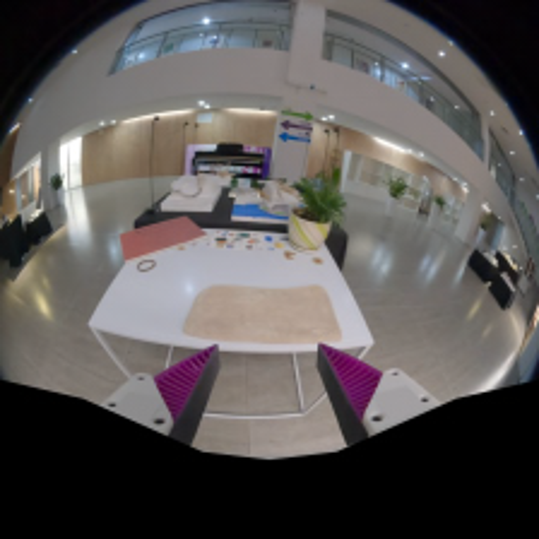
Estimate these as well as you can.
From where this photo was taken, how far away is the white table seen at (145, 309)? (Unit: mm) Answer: 505
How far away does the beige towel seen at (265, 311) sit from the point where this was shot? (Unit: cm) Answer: 55.5
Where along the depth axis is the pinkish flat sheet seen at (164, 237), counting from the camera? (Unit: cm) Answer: 81.9
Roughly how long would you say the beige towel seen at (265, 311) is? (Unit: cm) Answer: 39.6
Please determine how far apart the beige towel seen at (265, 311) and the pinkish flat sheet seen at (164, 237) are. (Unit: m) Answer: 0.571
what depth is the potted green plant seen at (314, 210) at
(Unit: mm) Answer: 774
